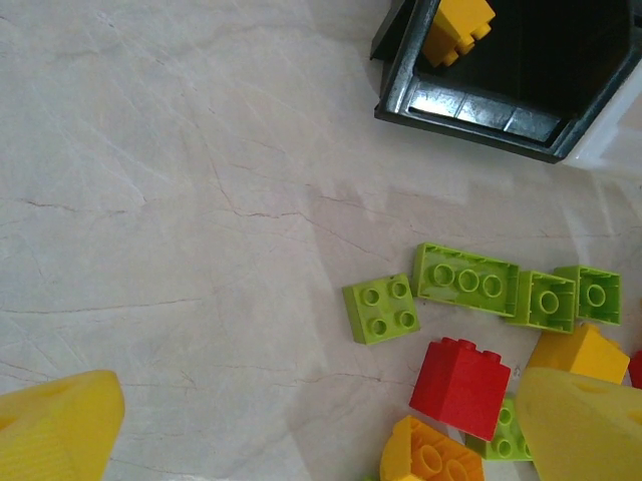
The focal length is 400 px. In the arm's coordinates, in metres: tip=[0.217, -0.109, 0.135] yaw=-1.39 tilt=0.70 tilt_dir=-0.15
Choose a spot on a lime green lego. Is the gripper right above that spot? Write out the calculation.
Lime green lego: pixel (379, 305)
Spot straight below the gripper: (258, 353)
Offset right in the image ≈ 0.060 m
Offset up in the image ≈ 0.024 m
Image right, in the arm's axes = (cos(yaw), sin(yaw)) = (cos(-1.39), sin(-1.39)) = (0.180, -0.984)
Image up, in the arm's axes = (-sin(yaw), cos(yaw)) = (0.984, 0.180)
Move = offset right × image right + offset up × image up = 0.060 × (0.180, -0.984) + 0.024 × (0.984, 0.180) = (0.034, -0.055) m
Target = tip + move = (0.217, -0.109) + (0.034, -0.055) = (0.251, -0.164) m
Length of the move = √(0.034² + (-0.055)²) = 0.065 m
Lined up (within 0.02 m)? 0.065 ≥ 0.02, so no
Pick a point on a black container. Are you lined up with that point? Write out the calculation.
Black container: pixel (538, 79)
Spot straight below the gripper: (258, 353)
Offset right in the image ≈ 0.174 m
Offset up in the image ≈ 0.166 m
Image right, in the arm's axes = (cos(yaw), sin(yaw)) = (cos(-1.39), sin(-1.39)) = (0.180, -0.984)
Image up, in the arm's axes = (-sin(yaw), cos(yaw)) = (0.984, 0.180)
Move = offset right × image right + offset up × image up = 0.174 × (0.180, -0.984) + 0.166 × (0.984, 0.180) = (0.195, -0.141) m
Target = tip + move = (0.217, -0.109) + (0.195, -0.141) = (0.412, -0.250) m
Length of the move = √(0.195² + (-0.141)²) = 0.241 m
Lined up (within 0.02 m)? 0.241 ≥ 0.02, so no
